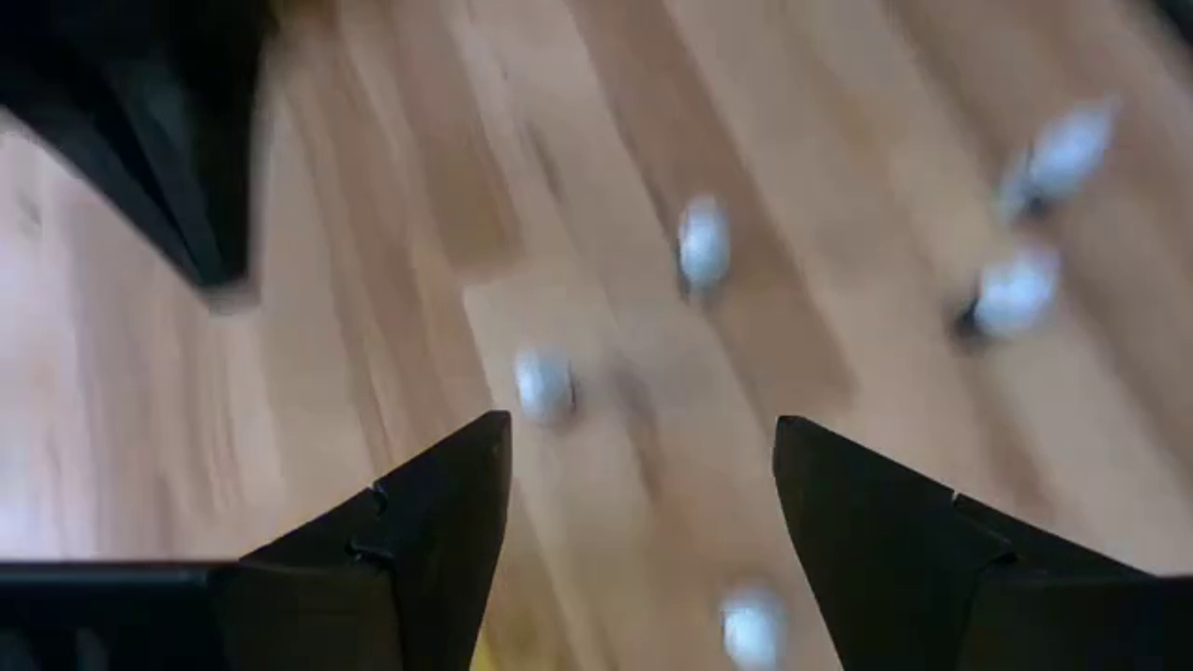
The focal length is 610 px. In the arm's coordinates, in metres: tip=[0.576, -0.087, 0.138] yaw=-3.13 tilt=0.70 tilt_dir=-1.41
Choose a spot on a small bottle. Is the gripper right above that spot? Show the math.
Small bottle: at (541, 366)
Going straight down, the gripper lands at: (671, 503)
Error right in the image: about -0.040 m
Error up in the image: about 0.041 m
Image right, in the arm's axes = (cos(yaw), sin(yaw)) = (cos(-3.13), sin(-3.13)) = (-1.000, -0.012)
Image up, in the arm's axes = (-sin(yaw), cos(yaw)) = (0.012, -1.000)
Move = error right * image right + error up * image up = -0.040 * (-1.000, -0.012) + 0.041 * (0.012, -1.000) = (0.040, -0.041) m
New position = tip + move = (0.576, -0.087) + (0.040, -0.041) = (0.616, -0.128) m
Distance to move = sqrt(0.040^2 + (-0.041)^2) = 0.057 m
Lined up (within 0.02 m)? 0.057 >= 0.02, so no
